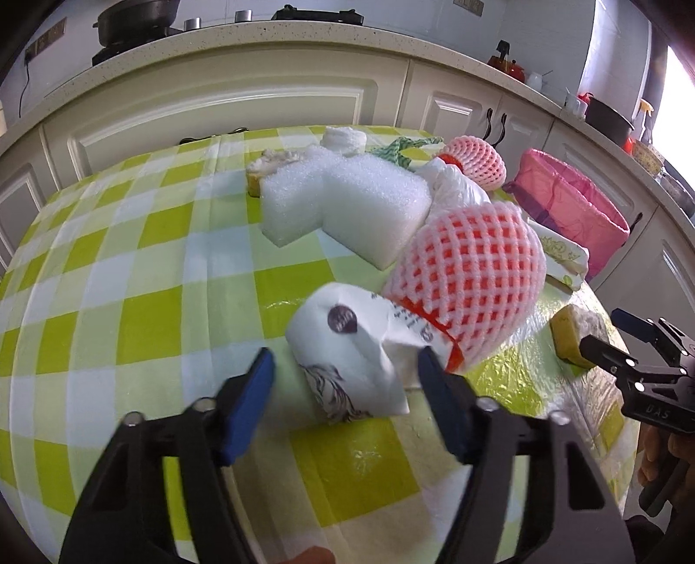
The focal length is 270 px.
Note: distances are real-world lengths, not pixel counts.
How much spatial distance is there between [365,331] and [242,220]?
0.172 metres

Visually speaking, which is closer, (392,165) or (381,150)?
(392,165)

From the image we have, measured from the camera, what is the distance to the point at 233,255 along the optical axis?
0.198 m

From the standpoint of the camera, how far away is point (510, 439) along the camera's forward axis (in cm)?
5.5

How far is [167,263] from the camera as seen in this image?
185 millimetres

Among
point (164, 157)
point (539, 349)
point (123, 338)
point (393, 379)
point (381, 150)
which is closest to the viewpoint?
point (393, 379)

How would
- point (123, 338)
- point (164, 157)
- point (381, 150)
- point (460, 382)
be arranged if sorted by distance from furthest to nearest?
point (164, 157), point (381, 150), point (123, 338), point (460, 382)

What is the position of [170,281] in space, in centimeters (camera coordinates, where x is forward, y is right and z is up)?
(17.4, -13.5, 0.3)

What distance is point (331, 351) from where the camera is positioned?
0.113 m

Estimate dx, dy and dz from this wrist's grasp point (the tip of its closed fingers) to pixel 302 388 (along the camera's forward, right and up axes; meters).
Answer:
(0.011, -0.024, -0.023)

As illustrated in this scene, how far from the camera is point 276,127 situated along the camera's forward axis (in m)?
0.419

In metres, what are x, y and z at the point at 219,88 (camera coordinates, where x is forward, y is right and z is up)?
(0.321, -0.213, 0.331)

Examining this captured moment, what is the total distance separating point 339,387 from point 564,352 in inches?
7.62

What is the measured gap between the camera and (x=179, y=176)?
0.274m

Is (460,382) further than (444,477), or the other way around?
(444,477)

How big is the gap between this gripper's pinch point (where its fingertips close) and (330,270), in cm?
8.3

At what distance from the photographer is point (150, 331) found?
0.146 m

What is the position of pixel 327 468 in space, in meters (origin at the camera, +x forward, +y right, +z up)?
(0.115, -0.009, -0.094)

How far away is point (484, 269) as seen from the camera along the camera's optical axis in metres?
0.126

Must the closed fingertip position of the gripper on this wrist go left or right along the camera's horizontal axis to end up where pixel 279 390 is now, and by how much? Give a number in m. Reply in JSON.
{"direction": "left", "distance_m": 0.037}

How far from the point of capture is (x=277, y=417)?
0.422ft

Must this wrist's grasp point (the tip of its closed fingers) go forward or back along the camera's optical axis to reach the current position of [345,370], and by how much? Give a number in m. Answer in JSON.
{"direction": "back", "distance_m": 0.020}

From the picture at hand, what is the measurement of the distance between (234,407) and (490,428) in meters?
0.079

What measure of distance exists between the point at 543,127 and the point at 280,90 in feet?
2.633

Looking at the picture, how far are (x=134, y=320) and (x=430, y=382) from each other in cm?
19.4

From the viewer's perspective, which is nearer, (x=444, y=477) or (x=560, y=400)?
(x=444, y=477)

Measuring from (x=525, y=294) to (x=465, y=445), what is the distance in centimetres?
10.1
